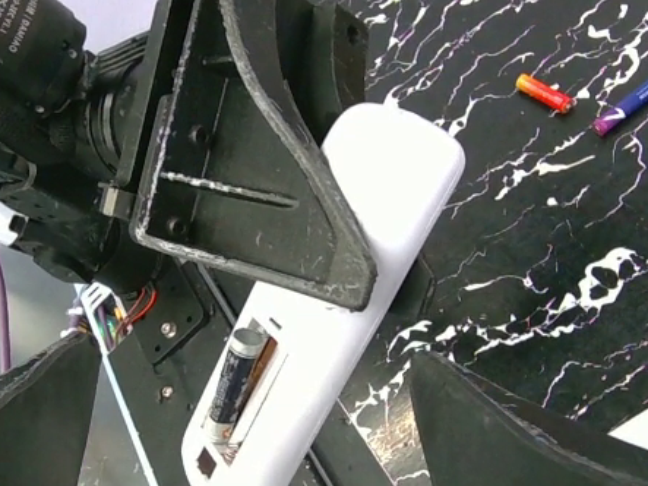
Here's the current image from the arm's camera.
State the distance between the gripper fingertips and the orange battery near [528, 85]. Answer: about 361 mm
